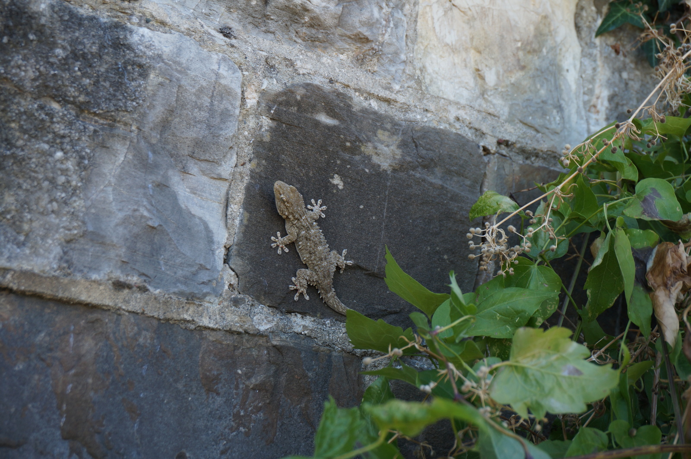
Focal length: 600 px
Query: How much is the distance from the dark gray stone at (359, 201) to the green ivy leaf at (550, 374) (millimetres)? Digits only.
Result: 231
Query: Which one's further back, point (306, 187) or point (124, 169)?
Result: point (306, 187)
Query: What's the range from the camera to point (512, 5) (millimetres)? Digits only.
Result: 631
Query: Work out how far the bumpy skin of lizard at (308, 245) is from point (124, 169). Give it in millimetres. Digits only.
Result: 154
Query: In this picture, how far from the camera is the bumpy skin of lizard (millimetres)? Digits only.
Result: 492
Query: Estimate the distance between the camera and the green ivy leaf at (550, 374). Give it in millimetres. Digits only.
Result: 374
